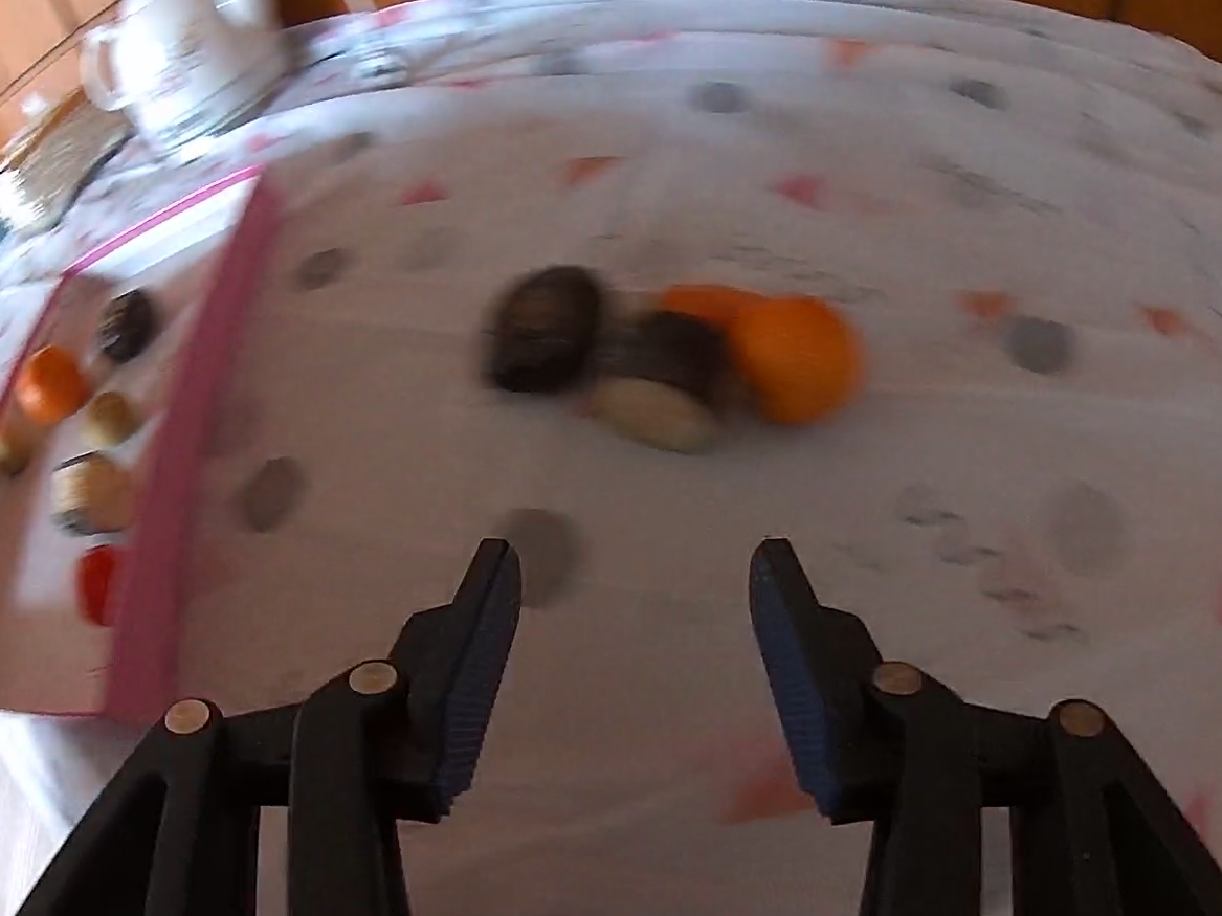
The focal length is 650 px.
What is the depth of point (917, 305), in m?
0.215
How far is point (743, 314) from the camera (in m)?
0.187
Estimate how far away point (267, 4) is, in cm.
40.8
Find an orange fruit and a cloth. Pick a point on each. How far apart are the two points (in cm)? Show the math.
Orange fruit: pixel (795, 349), depth ≈ 17.4 cm
Cloth: pixel (1156, 458), depth ≈ 16.0 cm
Gap in the image plane ≈ 13.2 cm
Depth gap = 17.4 - 16.0 = 1.4 cm
Total distance = √(gap in the image plane² + depth gap²) = √(13.2² + 1.4²) = 13.3 cm
